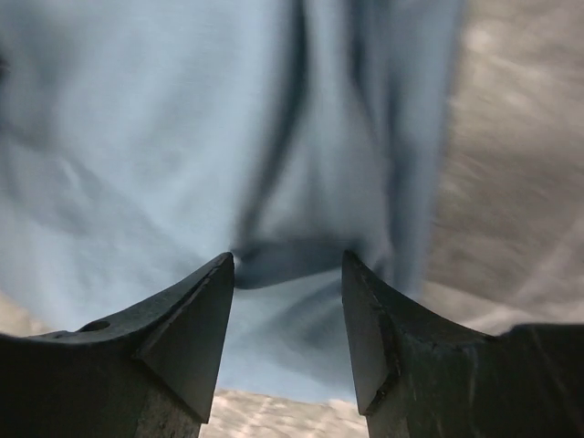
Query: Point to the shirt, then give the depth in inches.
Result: <183, 137>, 6.2 inches
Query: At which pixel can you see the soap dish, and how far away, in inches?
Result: not visible
